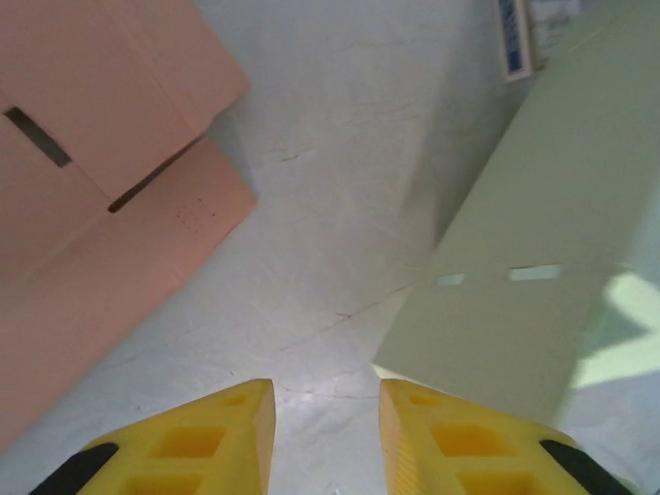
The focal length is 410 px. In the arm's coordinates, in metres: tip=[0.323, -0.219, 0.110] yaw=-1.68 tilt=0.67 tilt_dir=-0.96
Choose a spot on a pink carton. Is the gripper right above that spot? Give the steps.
Pink carton: at (93, 206)
Spot straight below the gripper: (219, 328)
Offset right in the picture ≈ -0.045 m
Offset up in the picture ≈ 0.048 m
Picture right, in the arm's axes = (cos(yaw), sin(yaw)) = (cos(-1.68), sin(-1.68)) = (-0.109, -0.994)
Picture up, in the arm's axes = (-sin(yaw), cos(yaw)) = (0.994, -0.109)
Move = offset right * picture right + offset up * picture up = -0.045 * (-0.109, -0.994) + 0.048 * (0.994, -0.109) = (0.053, 0.039) m
Target = tip + move = (0.323, -0.219) + (0.053, 0.039) = (0.376, -0.180) m
Distance to move = sqrt(0.053^2 + 0.039^2) = 0.066 m
Lined up (within 0.02 m)? 0.066 >= 0.02, so no
